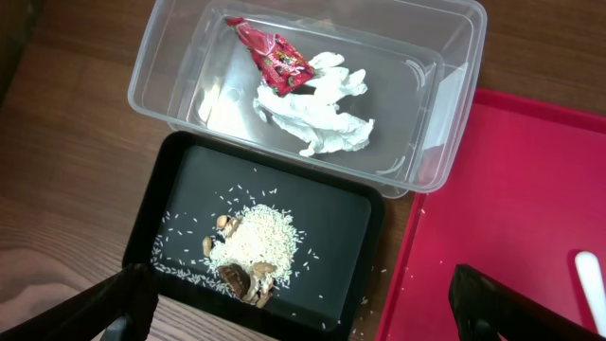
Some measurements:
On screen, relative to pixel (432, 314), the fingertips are higher.
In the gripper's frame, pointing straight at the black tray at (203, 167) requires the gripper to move down.
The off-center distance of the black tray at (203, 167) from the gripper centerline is 128 millimeters left.
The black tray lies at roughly 392 millimeters from the camera.
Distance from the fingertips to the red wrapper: 307 millimeters.
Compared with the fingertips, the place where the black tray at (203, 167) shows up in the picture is higher.
